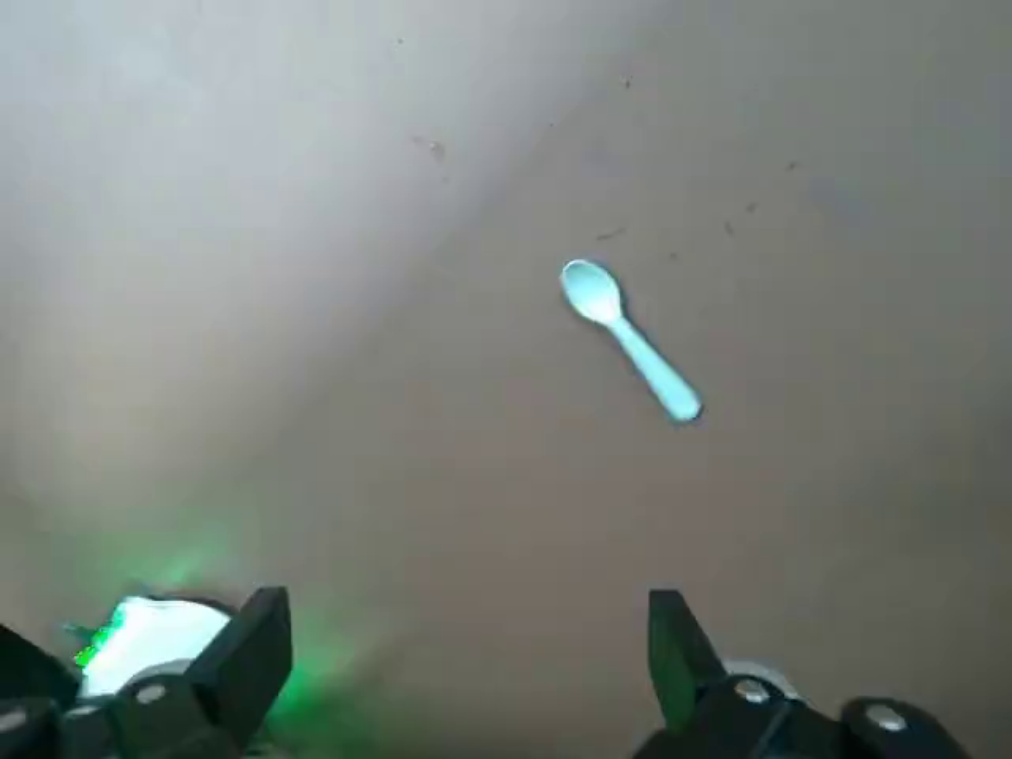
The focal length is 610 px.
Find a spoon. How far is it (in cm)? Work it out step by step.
Position in the image: (592, 291)
Endpoints: (567, 264), (700, 410)
Size in the image = √((700 − 567)² + (410 − 264)²) = 197 px
Actual size ≈ 15.5 cm
Distance from the camera = focal length × actual size ÷ size in the image = 610 × 15.5 ÷ 197 = 48.0 cm
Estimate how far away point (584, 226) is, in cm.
44.1
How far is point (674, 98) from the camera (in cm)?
39.9
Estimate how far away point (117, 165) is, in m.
0.473
